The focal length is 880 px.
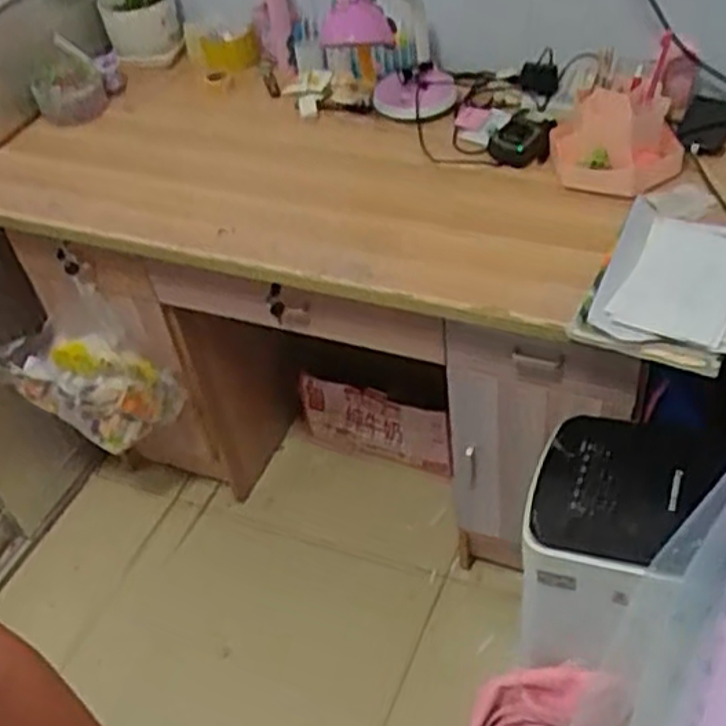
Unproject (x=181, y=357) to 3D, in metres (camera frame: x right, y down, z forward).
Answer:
(-0.315, -0.009, 1.546)

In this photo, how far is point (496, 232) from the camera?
1.27m

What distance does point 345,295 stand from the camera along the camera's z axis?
121.3 centimetres

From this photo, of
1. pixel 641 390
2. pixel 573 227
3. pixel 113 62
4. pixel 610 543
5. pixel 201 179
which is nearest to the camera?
pixel 610 543

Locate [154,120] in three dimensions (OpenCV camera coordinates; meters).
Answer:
(-0.380, -0.443, 1.656)

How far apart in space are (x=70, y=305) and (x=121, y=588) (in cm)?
63.1

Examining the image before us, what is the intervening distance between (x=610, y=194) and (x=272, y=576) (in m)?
1.00

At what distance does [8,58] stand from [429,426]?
99.6 centimetres

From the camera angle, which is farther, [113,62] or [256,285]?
[113,62]

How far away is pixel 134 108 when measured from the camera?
1679 mm

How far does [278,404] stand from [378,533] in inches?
13.00

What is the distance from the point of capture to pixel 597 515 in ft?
3.44

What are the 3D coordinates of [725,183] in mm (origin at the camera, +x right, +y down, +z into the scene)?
(531, -262, 1272)

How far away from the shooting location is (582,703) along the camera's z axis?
112.5 centimetres

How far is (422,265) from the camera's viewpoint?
4.087 feet

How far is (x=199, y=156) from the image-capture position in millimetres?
1543

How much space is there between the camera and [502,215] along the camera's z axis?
1.29 metres

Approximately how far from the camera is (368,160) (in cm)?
141.7

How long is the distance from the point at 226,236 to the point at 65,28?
2.090 ft

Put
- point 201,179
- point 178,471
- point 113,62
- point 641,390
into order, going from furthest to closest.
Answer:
point 178,471 → point 113,62 → point 201,179 → point 641,390

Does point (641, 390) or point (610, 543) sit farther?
point (641, 390)

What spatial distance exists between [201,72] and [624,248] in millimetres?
899
